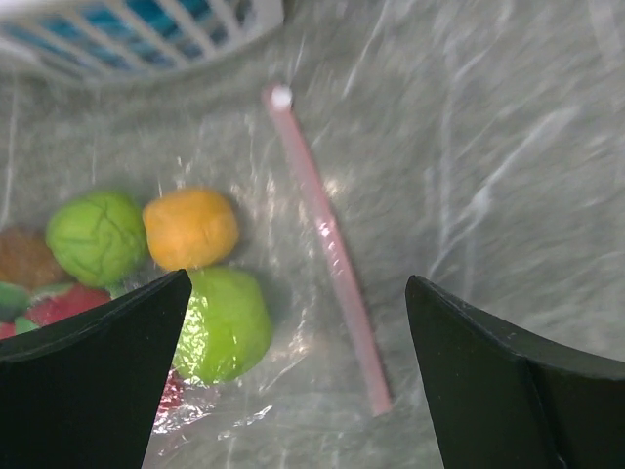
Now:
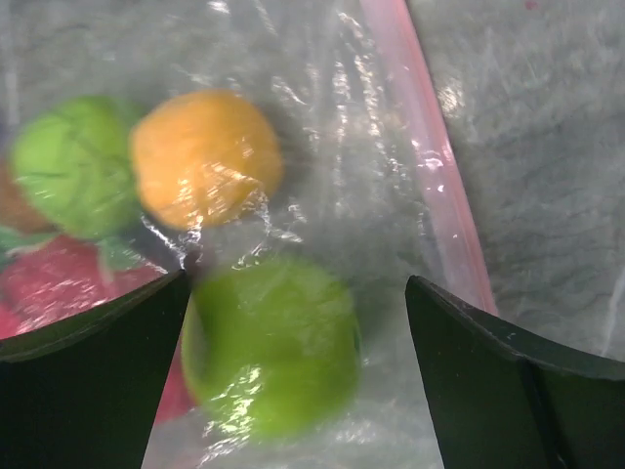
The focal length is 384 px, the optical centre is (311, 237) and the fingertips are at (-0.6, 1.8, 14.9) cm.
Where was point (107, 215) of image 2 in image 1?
[119, 268]
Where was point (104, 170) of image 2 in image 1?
[122, 238]
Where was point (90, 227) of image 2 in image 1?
[105, 276]
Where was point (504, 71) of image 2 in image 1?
[359, 183]
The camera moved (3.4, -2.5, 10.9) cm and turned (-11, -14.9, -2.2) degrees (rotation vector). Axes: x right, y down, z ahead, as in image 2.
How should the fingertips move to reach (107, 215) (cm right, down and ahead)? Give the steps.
In image 1: (119, 268)
Lens distortion: small
Corrected for the turn = (119, 268) rotated by (11, 14.9, 2.2) degrees = (232, 189)
Parallax in x = 232 - 107 = 125 px
Pixels from centre = 232 - 311 = -79 px
Depth = (focal length × move right - pixels from centre × move ahead) / parallax = (384 × 3.4 - (-79) × 10.9) / 125 = (1305.6 - (-861.1)) / 125 = 2166.7 / 125 = 17.3 cm
Right of the camera = (x - centre x) × depth / focal length = (107 - 311) × 17.3 / 384 = -9.2 cm
Down from the camera = (y - centre y) × depth / focal length = (215 - 237) × 17.3 / 384 = -1.0 cm
Offset = (right, down, depth) - fingertips = (-9.2, -1.0, 17.3) - (-0.6, 1.8, 14.9) = (-8.6, -2.8, 2.4) cm
Would closing now pinch that exact spot? no
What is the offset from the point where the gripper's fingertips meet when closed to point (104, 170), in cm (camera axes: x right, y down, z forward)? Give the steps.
In image 1: (122, 238)
Lens distortion: small
Corrected for the turn = (122, 238) rotated by (11, 14.9, 2.2) degrees = (234, 161)
Parallax in x = 234 - 104 = 130 px
Pixels from centre = 234 - 311 = -77 px
Depth = (focal length × move right - pixels from centre × move ahead) / parallax = (384 × 3.4 - (-77) × 10.9) / 130 = (1305.6 - (-839.3)) / 130 = 2144.9 / 130 = 16.5 cm
Right of the camera = (x - centre x) × depth / focal length = (104 - 311) × 16.5 / 384 = -8.9 cm
Down from the camera = (y - centre y) × depth / focal length = (170 - 237) × 16.5 / 384 = -2.9 cm
Offset = (right, down, depth) - fingertips = (-8.9, -2.9, 16.5) - (-0.6, 1.8, 14.9) = (-8.3, -4.7, 1.6) cm
Would closing now pinch that exact spot? no
